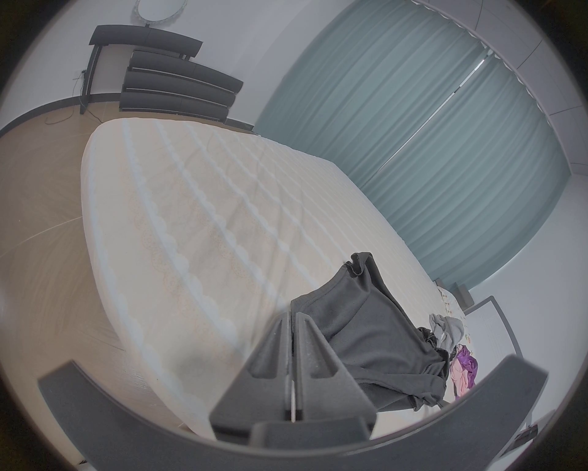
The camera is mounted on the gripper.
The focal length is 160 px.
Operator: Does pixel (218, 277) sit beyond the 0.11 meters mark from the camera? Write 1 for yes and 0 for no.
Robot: 1
